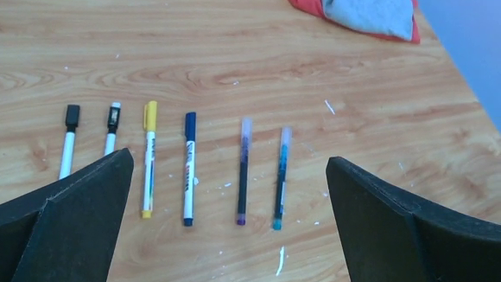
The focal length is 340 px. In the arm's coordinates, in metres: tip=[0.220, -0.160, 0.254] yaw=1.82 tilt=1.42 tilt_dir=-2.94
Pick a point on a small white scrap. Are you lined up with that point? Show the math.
Small white scrap: pixel (281, 261)
Where the gripper would land if it went straight down: (150, 251)
Offset right in the picture ≈ 0.150 m
Offset up in the picture ≈ 0.001 m
Picture right, in the arm's axes = (cos(yaw), sin(yaw)) = (cos(1.82), sin(1.82)) = (-0.247, 0.969)
Picture up, in the arm's axes = (-sin(yaw), cos(yaw)) = (-0.969, -0.247)
Move = offset right × picture right + offset up × picture up = 0.150 × (-0.247, 0.969) + 0.001 × (-0.969, -0.247) = (-0.038, 0.145) m
New position = tip + move = (0.220, -0.160) + (-0.038, 0.145) = (0.182, -0.015) m
Length of the move = √((-0.038)² + 0.145²) = 0.150 m
Lined up (within 0.02 m)? 0.150 ≥ 0.02, so no
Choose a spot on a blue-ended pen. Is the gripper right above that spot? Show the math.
Blue-ended pen: pixel (287, 131)
Where the gripper would land if it went straight down: (150, 251)
Offset right in the picture ≈ 0.166 m
Offset up in the picture ≈ 0.172 m
Picture right, in the arm's axes = (cos(yaw), sin(yaw)) = (cos(1.82), sin(1.82)) = (-0.247, 0.969)
Picture up, in the arm's axes = (-sin(yaw), cos(yaw)) = (-0.969, -0.247)
Move = offset right × picture right + offset up × picture up = 0.166 × (-0.247, 0.969) + 0.172 × (-0.969, -0.247) = (-0.208, 0.118) m
New position = tip + move = (0.220, -0.160) + (-0.208, 0.118) = (0.012, -0.042) m
Length of the move = √((-0.208)² + 0.118²) = 0.239 m
Lined up (within 0.02 m)? 0.239 ≥ 0.02, so no
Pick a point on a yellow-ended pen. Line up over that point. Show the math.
Yellow-ended pen: pixel (150, 108)
Where the gripper would land if it went straight down: (150, 251)
Offset right in the picture ≈ -0.025 m
Offset up in the picture ≈ 0.160 m
Picture right, in the arm's axes = (cos(yaw), sin(yaw)) = (cos(1.82), sin(1.82)) = (-0.247, 0.969)
Picture up, in the arm's axes = (-sin(yaw), cos(yaw)) = (-0.969, -0.247)
Move = offset right × picture right + offset up × picture up = -0.025 × (-0.247, 0.969) + 0.160 × (-0.969, -0.247) = (-0.149, -0.064) m
New position = tip + move = (0.220, -0.160) + (-0.149, -0.064) = (0.071, -0.224) m
Length of the move = √((-0.149)² + (-0.064)²) = 0.162 m
Lined up already (within 0.02 m)? 0.162 ≥ 0.02, so no
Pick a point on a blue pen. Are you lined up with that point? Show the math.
Blue pen: pixel (191, 117)
Where the gripper would land if it went straight down: (150, 251)
Offset right in the picture ≈ 0.026 m
Offset up in the picture ≈ 0.159 m
Picture right, in the arm's axes = (cos(yaw), sin(yaw)) = (cos(1.82), sin(1.82)) = (-0.247, 0.969)
Picture up, in the arm's axes = (-sin(yaw), cos(yaw)) = (-0.969, -0.247)
Move = offset right × picture right + offset up × picture up = 0.026 × (-0.247, 0.969) + 0.159 × (-0.969, -0.247) = (-0.160, -0.014) m
New position = tip + move = (0.220, -0.160) + (-0.160, -0.014) = (0.060, -0.174) m
Length of the move = √((-0.160)² + (-0.014)²) = 0.161 m
Lined up (within 0.02 m)? 0.161 ≥ 0.02, so no
